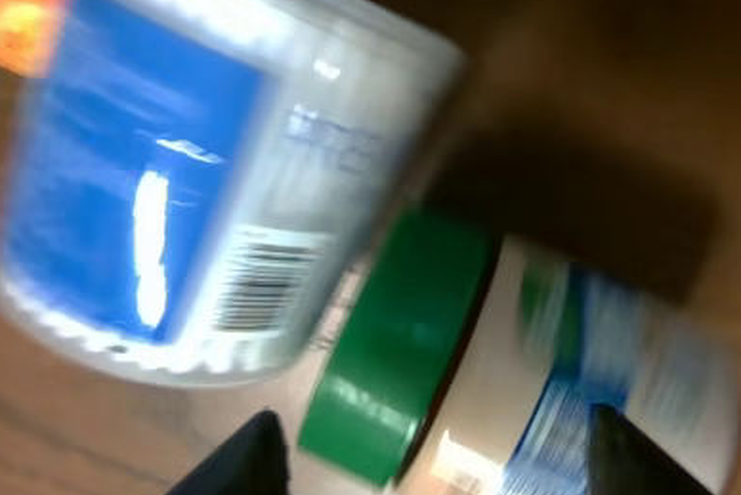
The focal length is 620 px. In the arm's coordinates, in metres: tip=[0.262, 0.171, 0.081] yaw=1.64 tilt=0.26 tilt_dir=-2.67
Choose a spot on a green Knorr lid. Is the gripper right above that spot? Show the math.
Green Knorr lid: at (379, 385)
Going straight down, the gripper lands at: (438, 397)
Gap right in the image ≈ -0.011 m
Gap up in the image ≈ 0.002 m
Image right, in the arm's axes = (cos(yaw), sin(yaw)) = (cos(1.64), sin(1.64)) = (-0.069, 0.998)
Image up, in the arm's axes = (-sin(yaw), cos(yaw)) = (-0.998, -0.069)
Move = gap right × image right + gap up × image up = -0.011 × (-0.069, 0.998) + 0.002 × (-0.998, -0.069) = (-0.001, -0.011) m
Target = tip + move = (0.262, 0.171) + (-0.001, -0.011) = (0.261, 0.160) m
Length of the move = √((-0.001)² + (-0.011)²) = 0.011 m
Lined up (within 0.02 m)? 0.011 < 0.02, so yes
